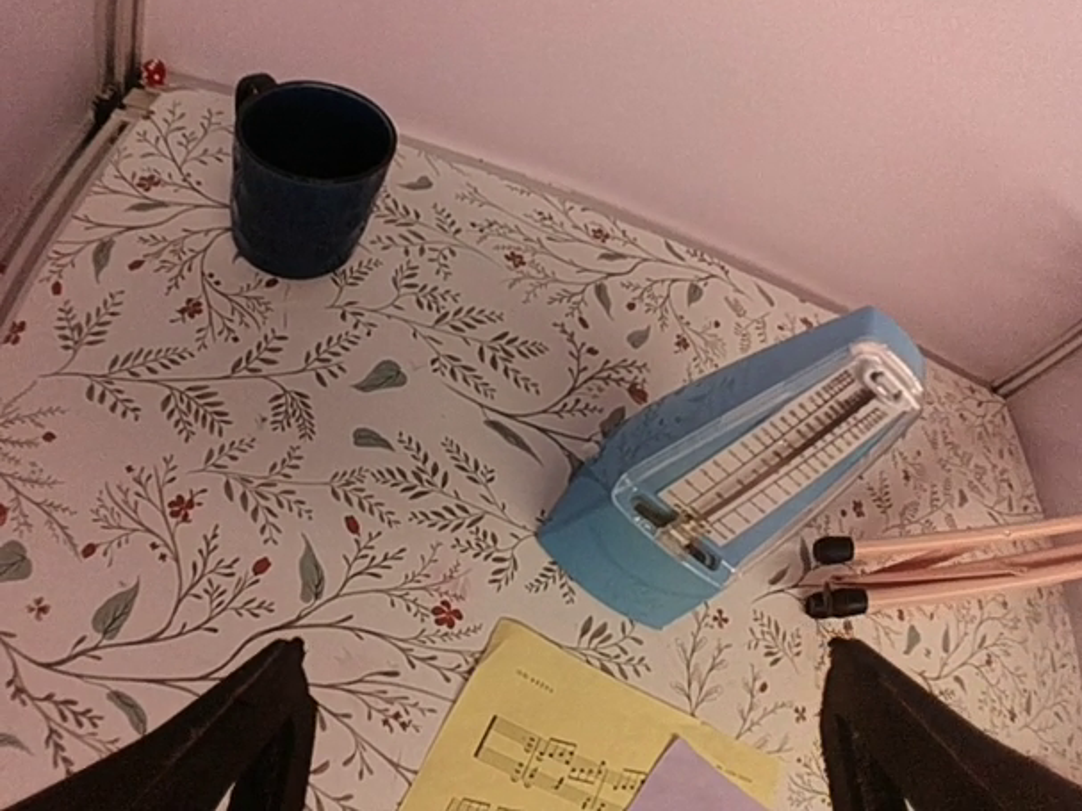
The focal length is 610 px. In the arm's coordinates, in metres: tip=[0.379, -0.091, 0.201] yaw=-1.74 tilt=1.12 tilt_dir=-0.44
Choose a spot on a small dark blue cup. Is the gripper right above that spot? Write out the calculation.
Small dark blue cup: at (314, 143)
Where the gripper would land: (364, 709)
Gap right in the image: about -0.095 m
Gap up in the image: about 0.289 m
Image right, in the arm's axes = (cos(yaw), sin(yaw)) = (cos(-1.74), sin(-1.74)) = (-0.168, -0.986)
Image up, in the arm's axes = (-sin(yaw), cos(yaw)) = (0.986, -0.168)
Move = gap right * image right + gap up * image up = -0.095 * (-0.168, -0.986) + 0.289 * (0.986, -0.168) = (0.301, 0.045) m
Target = tip + move = (0.379, -0.091) + (0.301, 0.045) = (0.680, -0.046) m
Distance to move = sqrt(0.301^2 + 0.045^2) = 0.304 m
Lined up (within 0.02 m)? 0.304 >= 0.02, so no
